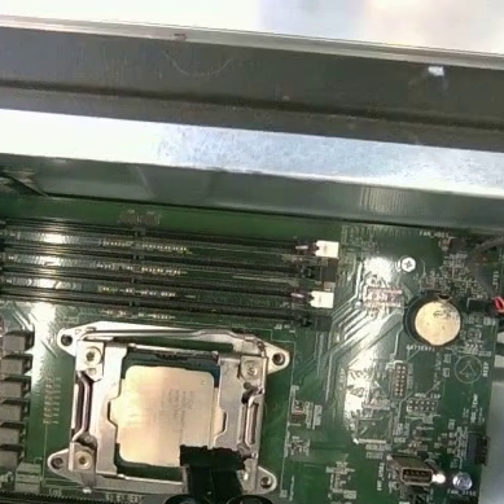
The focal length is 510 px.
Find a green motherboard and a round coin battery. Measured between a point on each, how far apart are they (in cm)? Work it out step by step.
Green motherboard: at (367, 369), depth: about 23.1 cm
Round coin battery: at (433, 320), depth: about 22.3 cm
Gap across the image: about 3.5 cm
Depth gap = 23.1 - 22.3 = 0.8 cm
Straight-line distance = sqrt(gap across the image^2 + depth gap^2) = sqrt(3.5^2 + 0.8^2) = 3.6 cm
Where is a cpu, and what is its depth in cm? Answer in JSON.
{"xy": [166, 411], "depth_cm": 22.4}
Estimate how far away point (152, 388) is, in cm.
22.4
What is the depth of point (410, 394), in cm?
23.1
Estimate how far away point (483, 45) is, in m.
0.25
